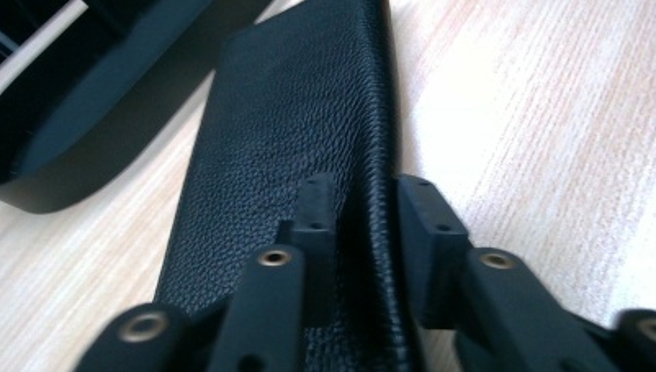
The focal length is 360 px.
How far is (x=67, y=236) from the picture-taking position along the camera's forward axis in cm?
19.6

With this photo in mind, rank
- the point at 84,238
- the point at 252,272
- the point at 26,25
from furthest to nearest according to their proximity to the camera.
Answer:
the point at 26,25, the point at 84,238, the point at 252,272

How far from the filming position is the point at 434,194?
87mm

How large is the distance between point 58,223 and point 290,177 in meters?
0.169

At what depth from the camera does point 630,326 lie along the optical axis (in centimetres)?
5.4

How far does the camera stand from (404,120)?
0.478ft

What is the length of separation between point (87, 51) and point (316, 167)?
0.286 m

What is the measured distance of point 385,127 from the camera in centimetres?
11.3

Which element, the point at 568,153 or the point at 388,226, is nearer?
the point at 388,226

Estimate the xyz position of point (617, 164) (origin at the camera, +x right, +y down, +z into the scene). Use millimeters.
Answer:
(88, -6, 106)

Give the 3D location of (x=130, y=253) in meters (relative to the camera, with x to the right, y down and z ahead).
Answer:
(-0.095, 0.032, 0.170)

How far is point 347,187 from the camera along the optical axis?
104mm

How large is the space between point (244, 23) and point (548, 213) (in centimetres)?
20.5

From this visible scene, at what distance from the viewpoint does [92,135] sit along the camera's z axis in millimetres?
186

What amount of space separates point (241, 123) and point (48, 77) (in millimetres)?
231

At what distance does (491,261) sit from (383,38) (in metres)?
0.112

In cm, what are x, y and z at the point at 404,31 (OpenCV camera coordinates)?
(3.8, -7.6, 17.3)

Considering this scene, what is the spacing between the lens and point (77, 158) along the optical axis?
188 mm

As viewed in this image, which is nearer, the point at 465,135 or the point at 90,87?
the point at 465,135

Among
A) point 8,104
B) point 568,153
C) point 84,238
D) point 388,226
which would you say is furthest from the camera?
point 8,104

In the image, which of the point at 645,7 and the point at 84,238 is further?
the point at 84,238

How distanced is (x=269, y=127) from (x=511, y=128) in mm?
91

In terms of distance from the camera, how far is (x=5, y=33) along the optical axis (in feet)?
4.136
